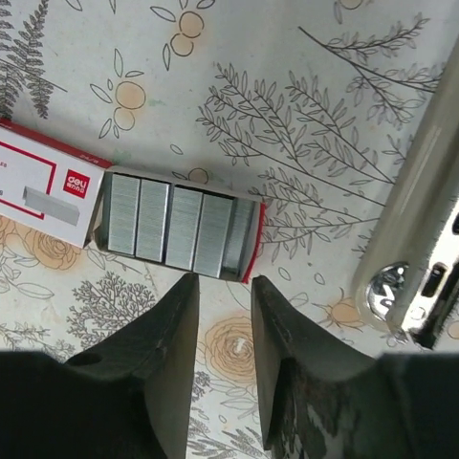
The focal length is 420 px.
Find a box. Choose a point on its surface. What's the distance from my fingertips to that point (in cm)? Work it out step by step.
Where the fingertips would meet: at (224, 285), depth ≈ 14.9 cm
Box: at (15, 171), depth ≈ 17.3 cm
Forward = object depth - fingertip depth = 17.3 - 14.9 = 2.4 cm
Right of the fingertips ≈ -8.8 cm
Down from the fingertips ≈ -4.5 cm
Total distance = √(forward² + right² + down²) = √(2.4² + (-8.8)² + (-4.5)²) = 10.2 cm
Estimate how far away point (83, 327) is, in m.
0.21
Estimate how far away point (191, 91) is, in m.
0.16
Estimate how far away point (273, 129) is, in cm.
16.4
